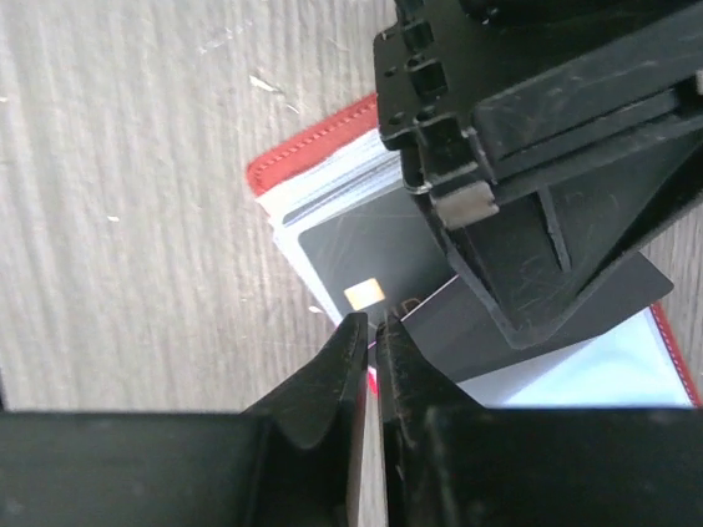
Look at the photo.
the spot at [201, 390] camera distance (millimetres) = 211
the spot at [327, 229] camera depth (millimetres) = 165
depth order the spot at [652, 11] vs the spot at [379, 452] - farther = spot at [379, 452]
depth at the spot at [14, 183] (millimetres) = 196
